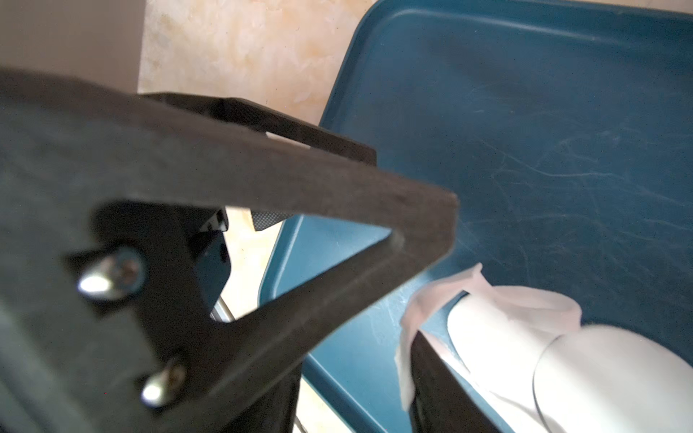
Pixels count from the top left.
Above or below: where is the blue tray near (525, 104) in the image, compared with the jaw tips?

Above.

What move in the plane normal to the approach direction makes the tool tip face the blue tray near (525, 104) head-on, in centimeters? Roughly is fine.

10cm to the right; 8cm up.

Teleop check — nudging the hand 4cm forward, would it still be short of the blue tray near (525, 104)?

Yes.

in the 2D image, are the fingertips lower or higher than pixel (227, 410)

Higher.

